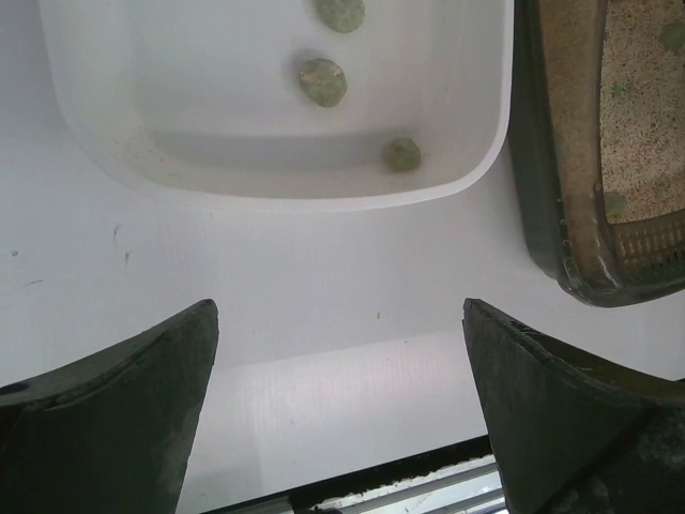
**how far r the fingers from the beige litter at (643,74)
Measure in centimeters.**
Something like 44.9 centimeters.

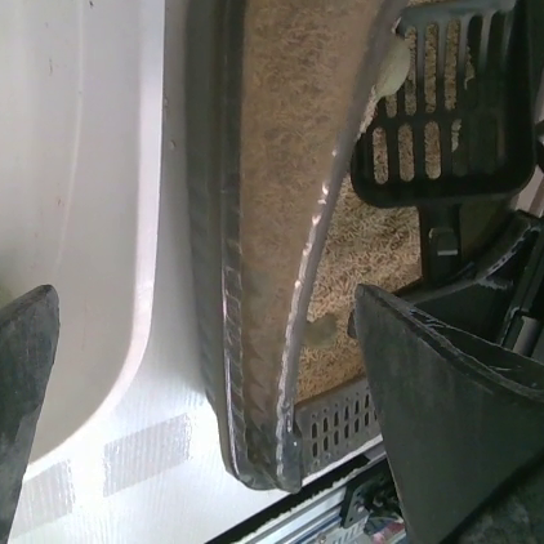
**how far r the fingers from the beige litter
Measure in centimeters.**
Something like 25.4 centimeters.

